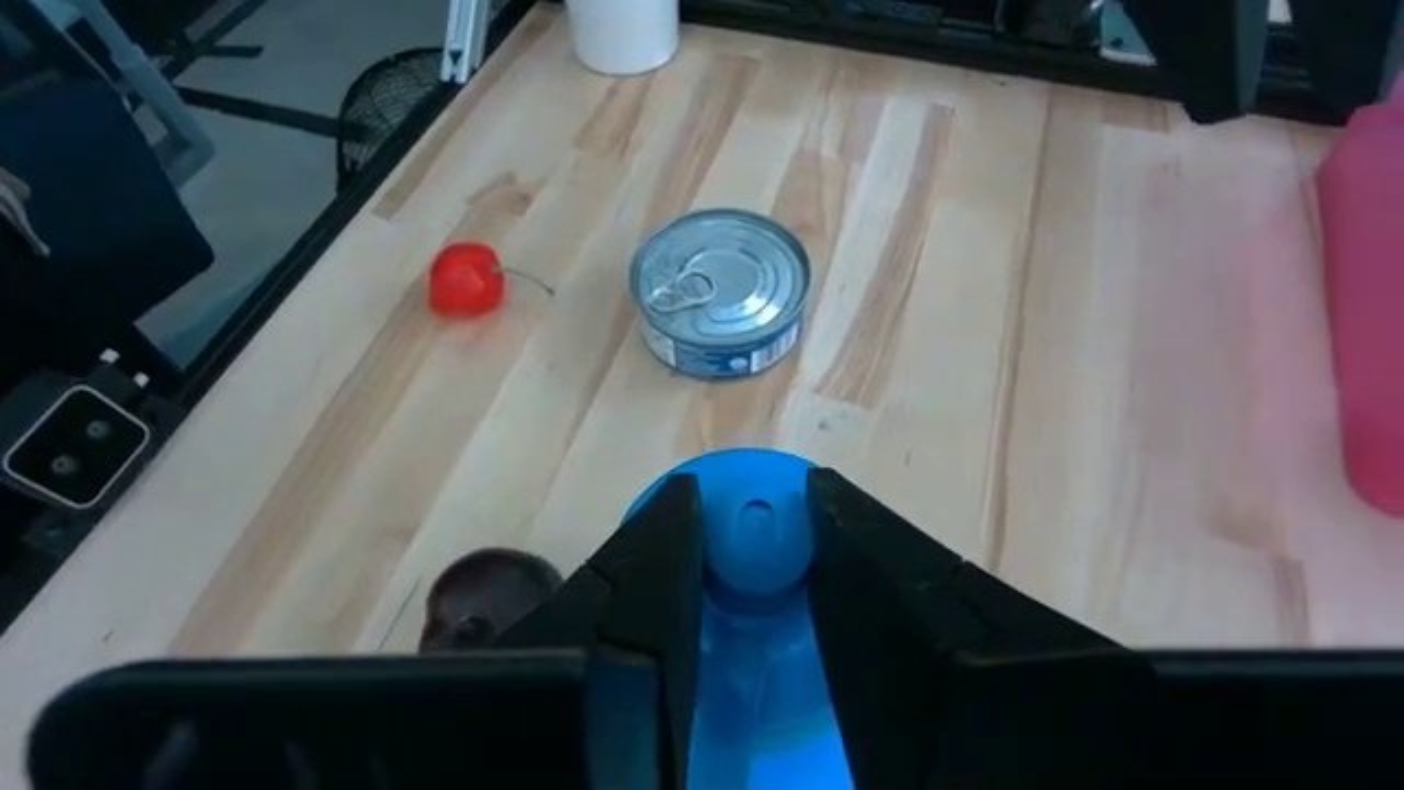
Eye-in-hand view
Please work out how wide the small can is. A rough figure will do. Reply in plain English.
To fit around the small can, the fingers should spread 8 cm.
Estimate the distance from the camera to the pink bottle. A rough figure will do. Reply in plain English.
Seen from the camera, the pink bottle lies at a depth of 36 cm.
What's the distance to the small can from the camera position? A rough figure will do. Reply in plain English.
In camera coordinates, the small can has a depth of 34 cm.
